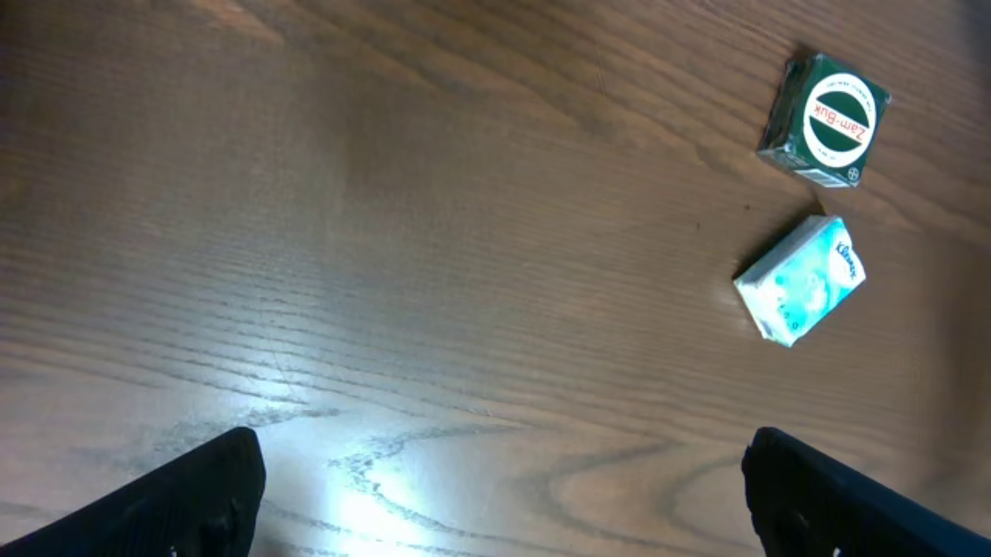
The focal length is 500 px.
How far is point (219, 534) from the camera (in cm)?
8.6
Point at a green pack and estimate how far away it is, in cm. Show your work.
Position in the image: (830, 105)
Edges: (777, 102), (872, 139)
Apparent size = √((872 − 777)² + (139 − 102)²) = 102 px
True size ≈ 6.6 cm
Distance from the camera = focal length × true size / apparent size = 500 × 6.6 / 102 = 32.4 cm
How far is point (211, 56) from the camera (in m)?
0.238
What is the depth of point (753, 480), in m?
0.091
